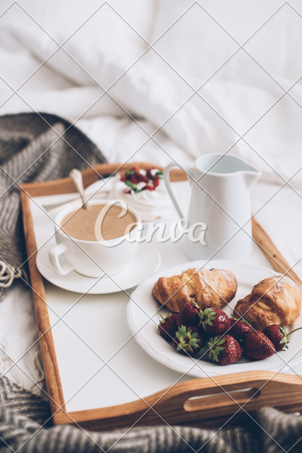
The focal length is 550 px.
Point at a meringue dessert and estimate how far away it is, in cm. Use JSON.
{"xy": [143, 192], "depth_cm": 79.7}
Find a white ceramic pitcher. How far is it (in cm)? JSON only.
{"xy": [216, 205], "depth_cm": 66.1}
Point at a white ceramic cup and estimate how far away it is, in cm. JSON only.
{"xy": [90, 249], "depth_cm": 63.1}
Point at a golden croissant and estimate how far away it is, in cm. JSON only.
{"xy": [196, 288], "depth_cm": 59.7}
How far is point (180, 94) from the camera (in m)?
1.03
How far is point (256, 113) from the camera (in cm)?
98.4
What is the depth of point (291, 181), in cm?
88.3
